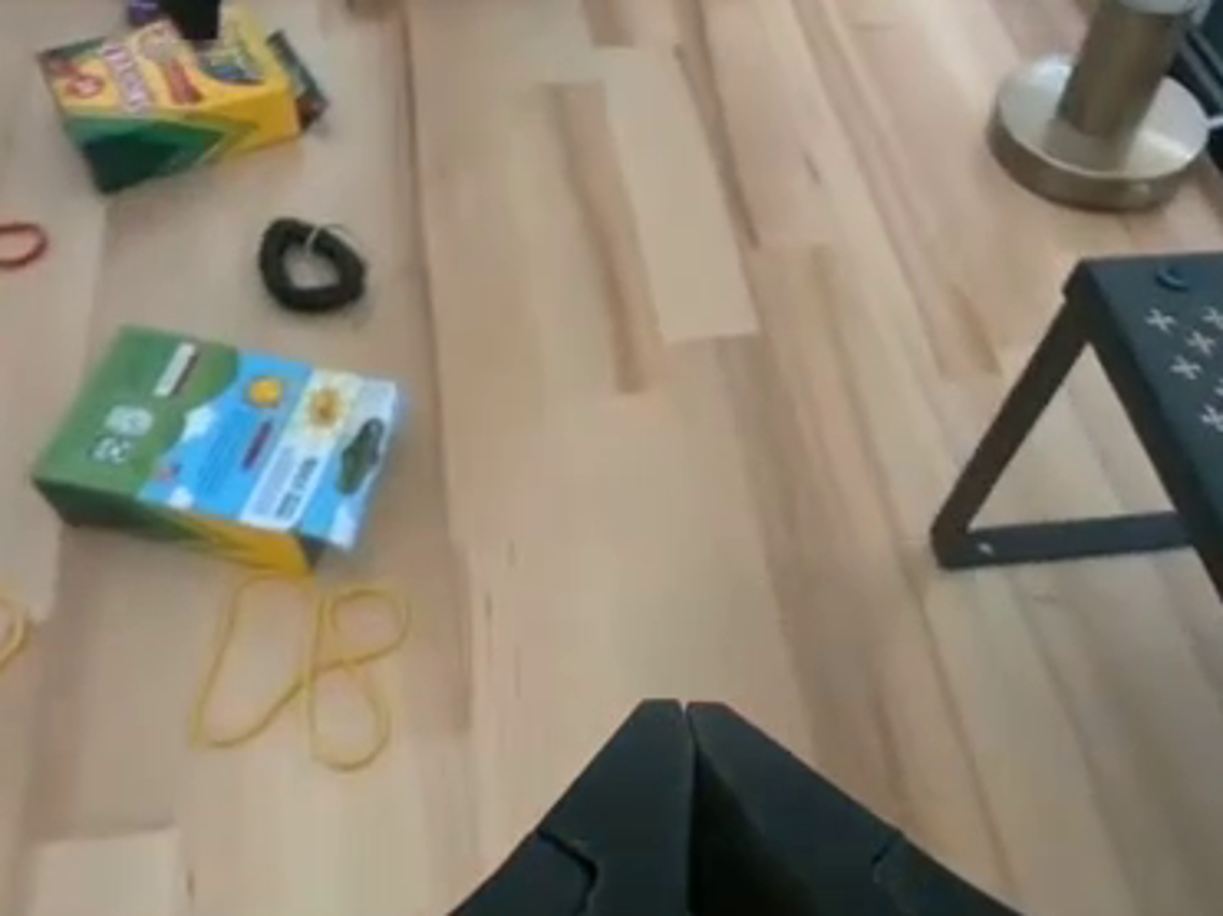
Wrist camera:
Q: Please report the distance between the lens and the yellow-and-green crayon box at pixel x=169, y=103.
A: Around 467mm.
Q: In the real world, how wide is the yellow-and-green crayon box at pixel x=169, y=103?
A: Close to 101mm.
